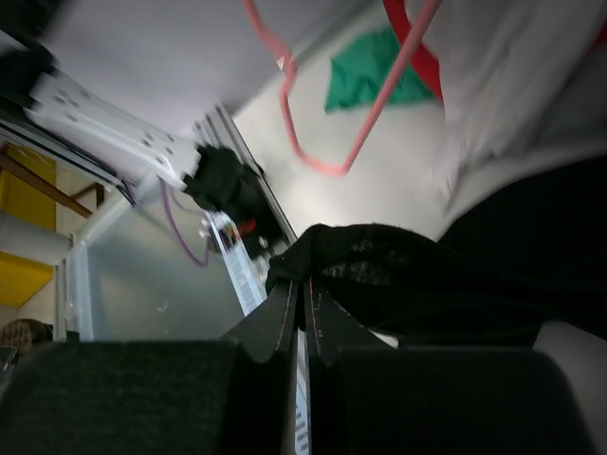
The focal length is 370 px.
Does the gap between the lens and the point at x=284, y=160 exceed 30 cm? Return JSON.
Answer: {"answer": true}
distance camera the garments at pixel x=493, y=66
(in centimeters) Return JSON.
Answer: {"answer_cm": 43.2}
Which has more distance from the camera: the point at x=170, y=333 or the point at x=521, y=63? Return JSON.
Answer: {"answer": "point at x=170, y=333"}
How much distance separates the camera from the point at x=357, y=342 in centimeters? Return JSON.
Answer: {"answer_cm": 7.8}
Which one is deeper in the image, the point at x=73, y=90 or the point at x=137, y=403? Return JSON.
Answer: {"answer": "point at x=73, y=90"}
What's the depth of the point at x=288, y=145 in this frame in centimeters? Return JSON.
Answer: {"answer_cm": 66.0}
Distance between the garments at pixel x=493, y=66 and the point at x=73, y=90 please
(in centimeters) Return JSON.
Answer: {"answer_cm": 50.5}
